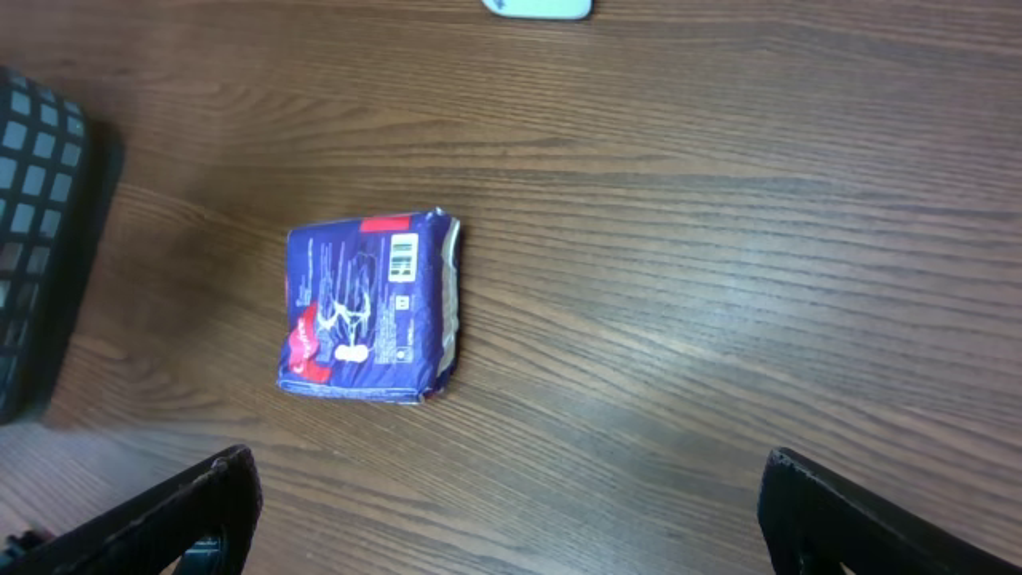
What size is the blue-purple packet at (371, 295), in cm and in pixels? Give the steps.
Actual size ≈ 12.3 cm
Opposite edges: (364, 400), (377, 218)
Size in pixels = √((377 − 364)² + (400 − 218)²) = 182 px
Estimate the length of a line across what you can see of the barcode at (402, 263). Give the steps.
Actual size ≈ 3.2 cm
Opposite edges: (401, 282), (404, 234)
Size in pixels = √((404 − 401)² + (282 − 234)²) = 48 px
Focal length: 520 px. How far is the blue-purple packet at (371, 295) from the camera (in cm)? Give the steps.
Depth = focal length × actual size / size in pixels = 520 × 12.3 / 182 = 35.1 cm
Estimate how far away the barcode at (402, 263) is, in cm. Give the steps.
Depth = focal length × actual size / size in pixels = 520 × 3.2 / 48 = 34.7 cm
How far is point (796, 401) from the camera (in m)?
0.307
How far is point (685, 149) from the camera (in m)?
0.348
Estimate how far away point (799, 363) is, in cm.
30.9
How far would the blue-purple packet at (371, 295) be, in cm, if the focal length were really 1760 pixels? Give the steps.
Depth = focal length × actual size / size in pixels = 1760 × 12.3 / 182 = 118.9 cm
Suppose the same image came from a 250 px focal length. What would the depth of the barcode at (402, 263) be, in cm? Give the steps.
Depth = focal length × actual size / size in pixels = 250 × 3.2 / 48 = 16.7 cm
